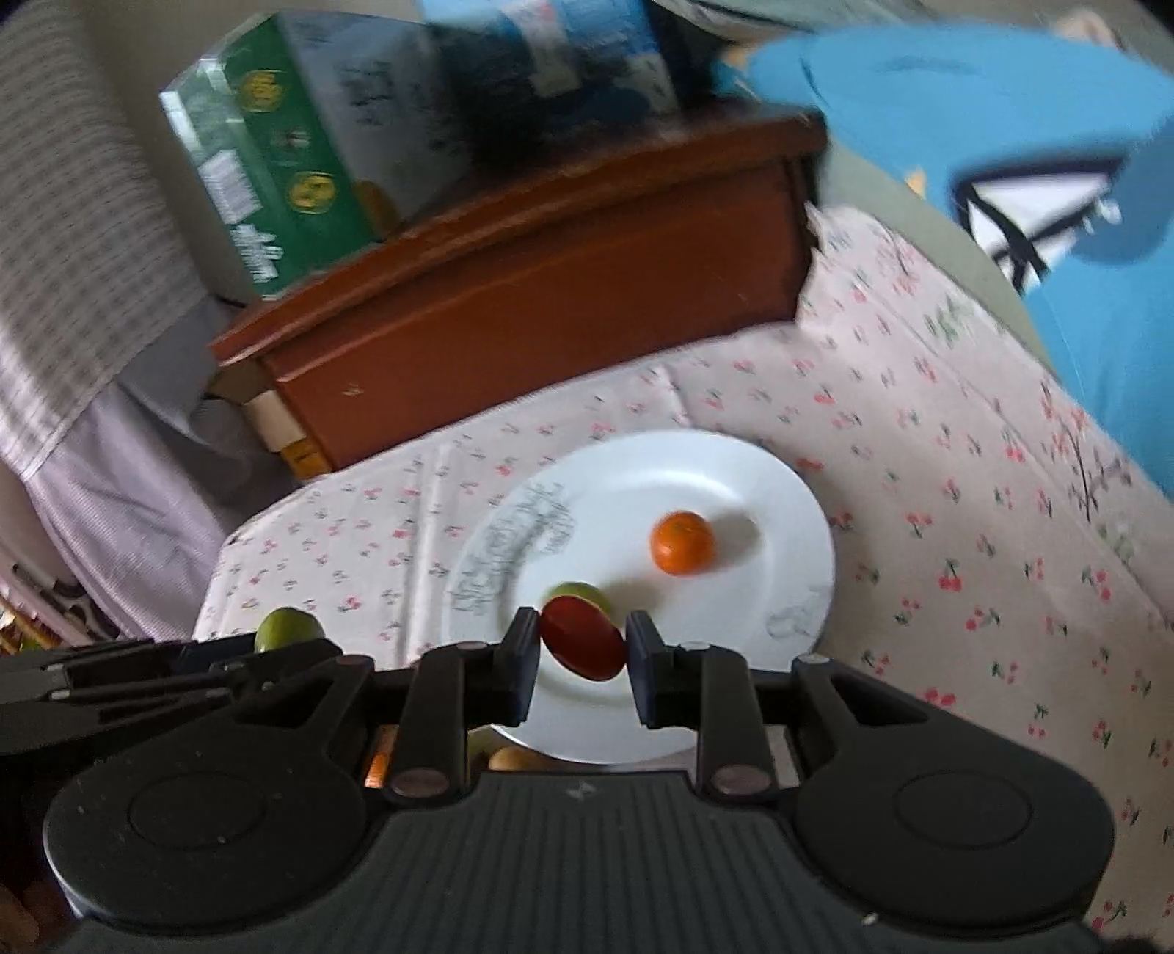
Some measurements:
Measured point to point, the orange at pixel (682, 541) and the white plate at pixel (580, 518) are 8.3 centimetres apart.
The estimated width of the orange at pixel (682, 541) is 3.2 centimetres.
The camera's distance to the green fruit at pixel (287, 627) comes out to 18.3 centimetres.
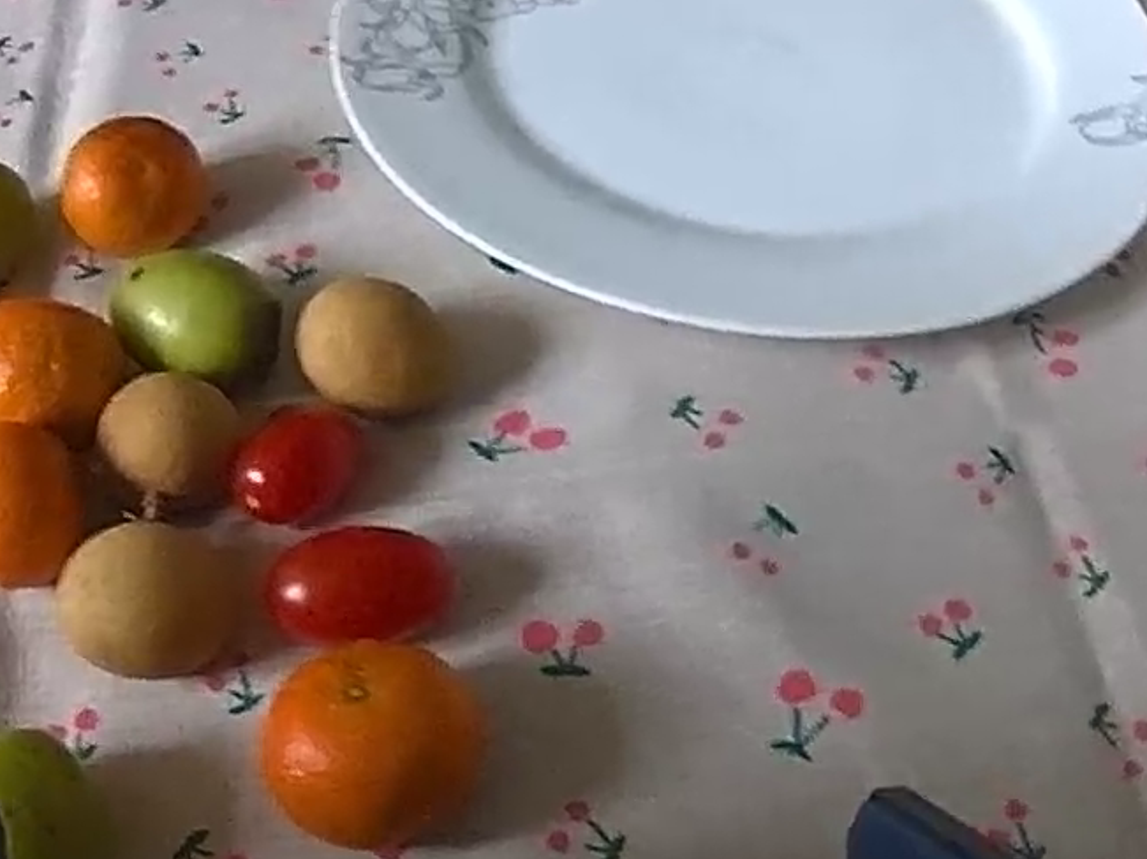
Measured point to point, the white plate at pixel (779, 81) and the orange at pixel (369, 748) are 19.6 centimetres apart.
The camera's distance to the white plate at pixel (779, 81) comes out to 29.7 centimetres.
